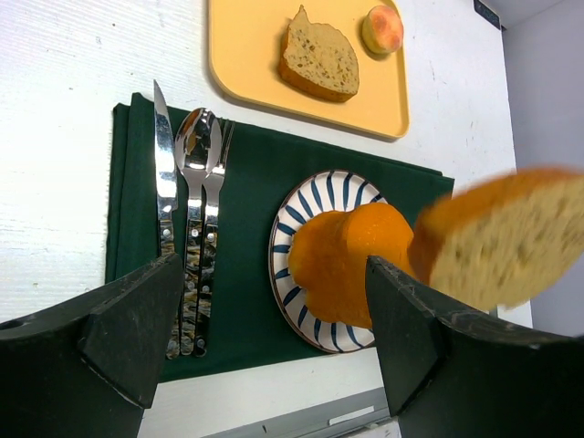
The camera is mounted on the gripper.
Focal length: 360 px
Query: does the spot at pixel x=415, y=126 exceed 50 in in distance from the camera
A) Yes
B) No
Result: B) No
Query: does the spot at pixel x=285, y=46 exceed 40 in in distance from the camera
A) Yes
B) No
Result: B) No
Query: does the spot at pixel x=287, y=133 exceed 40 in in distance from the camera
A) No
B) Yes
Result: A) No
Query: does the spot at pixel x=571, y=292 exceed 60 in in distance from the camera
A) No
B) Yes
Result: A) No
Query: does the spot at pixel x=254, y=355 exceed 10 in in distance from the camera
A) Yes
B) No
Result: A) Yes
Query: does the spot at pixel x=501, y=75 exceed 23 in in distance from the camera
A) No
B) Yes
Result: B) Yes
